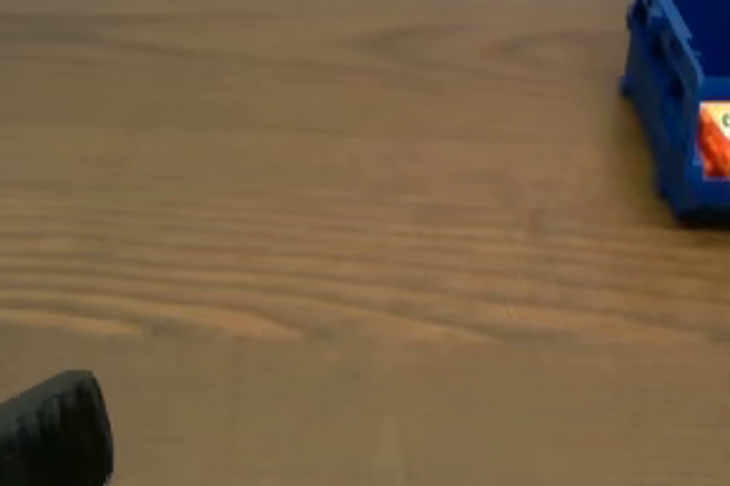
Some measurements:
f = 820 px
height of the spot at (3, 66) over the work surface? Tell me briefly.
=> Its height is 0.0 cm.
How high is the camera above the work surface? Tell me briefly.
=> It's 24.1 cm up.
